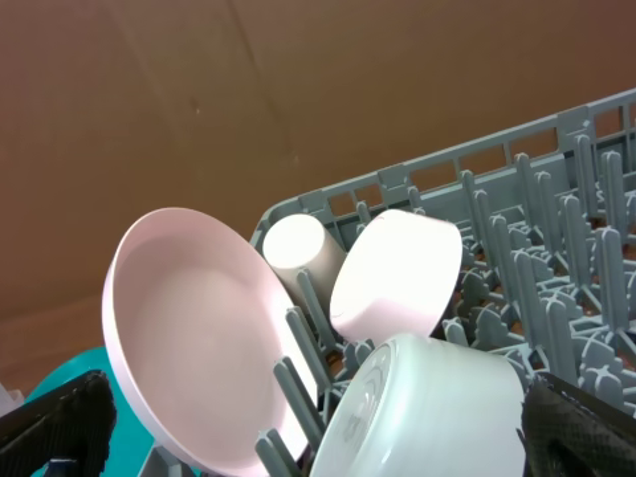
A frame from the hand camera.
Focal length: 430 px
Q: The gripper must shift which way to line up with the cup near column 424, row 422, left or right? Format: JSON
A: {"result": "right"}
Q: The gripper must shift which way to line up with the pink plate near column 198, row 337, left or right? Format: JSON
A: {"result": "left"}
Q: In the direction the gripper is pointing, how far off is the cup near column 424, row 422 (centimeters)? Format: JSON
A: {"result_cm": 6.5}
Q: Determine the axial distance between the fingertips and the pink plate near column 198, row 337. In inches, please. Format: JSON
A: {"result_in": 6.7}
